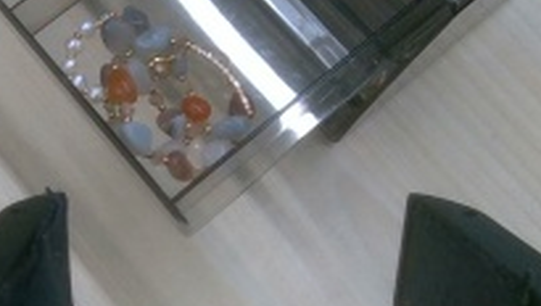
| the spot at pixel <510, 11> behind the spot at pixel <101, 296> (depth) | 71 mm |
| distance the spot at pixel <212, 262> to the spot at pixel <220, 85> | 73 mm |
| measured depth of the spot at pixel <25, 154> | 224 mm |
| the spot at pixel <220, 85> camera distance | 196 mm |
